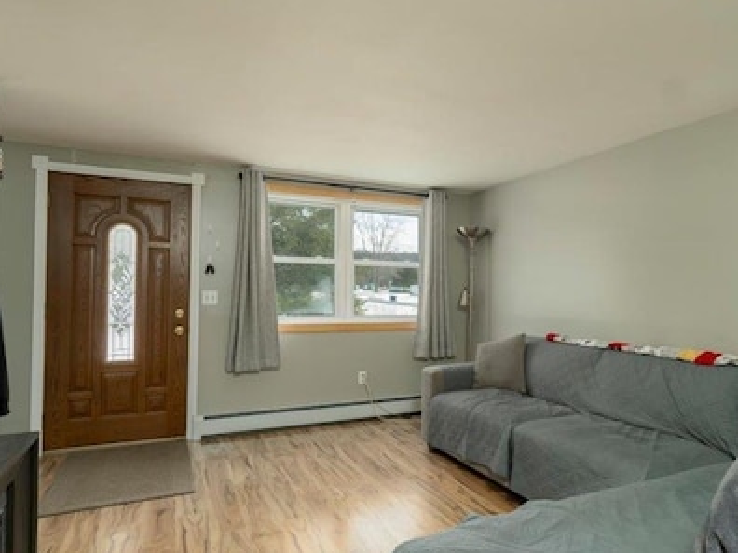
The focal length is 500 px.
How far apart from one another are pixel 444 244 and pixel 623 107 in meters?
2.43

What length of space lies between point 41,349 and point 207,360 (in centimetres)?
106

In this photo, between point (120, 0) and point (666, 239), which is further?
point (666, 239)

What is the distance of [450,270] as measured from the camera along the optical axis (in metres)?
4.95

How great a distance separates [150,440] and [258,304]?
51.6 inches

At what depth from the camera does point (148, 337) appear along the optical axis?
4.19m

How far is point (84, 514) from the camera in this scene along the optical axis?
2.96 m

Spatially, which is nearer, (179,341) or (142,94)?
(142,94)

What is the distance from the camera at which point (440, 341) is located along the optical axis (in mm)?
4814

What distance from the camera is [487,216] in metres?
4.82

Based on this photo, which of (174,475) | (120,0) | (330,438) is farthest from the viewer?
(330,438)

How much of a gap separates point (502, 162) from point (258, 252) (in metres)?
2.12

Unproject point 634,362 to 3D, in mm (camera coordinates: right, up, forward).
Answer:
(1602, -517, 2750)

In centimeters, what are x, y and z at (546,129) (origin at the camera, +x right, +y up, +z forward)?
(113, 93, 298)

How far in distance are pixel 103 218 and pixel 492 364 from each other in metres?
3.11

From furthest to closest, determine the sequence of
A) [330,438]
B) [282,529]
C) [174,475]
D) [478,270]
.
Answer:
[478,270] > [330,438] > [174,475] > [282,529]

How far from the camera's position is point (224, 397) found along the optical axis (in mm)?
4341

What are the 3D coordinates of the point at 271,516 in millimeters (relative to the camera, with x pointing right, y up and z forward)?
(-497, -1290, 2776)

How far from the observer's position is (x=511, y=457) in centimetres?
275

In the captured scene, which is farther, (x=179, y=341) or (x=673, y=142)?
(x=179, y=341)

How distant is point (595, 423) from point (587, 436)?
26cm

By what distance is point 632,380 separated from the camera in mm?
2693

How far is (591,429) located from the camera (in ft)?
8.40
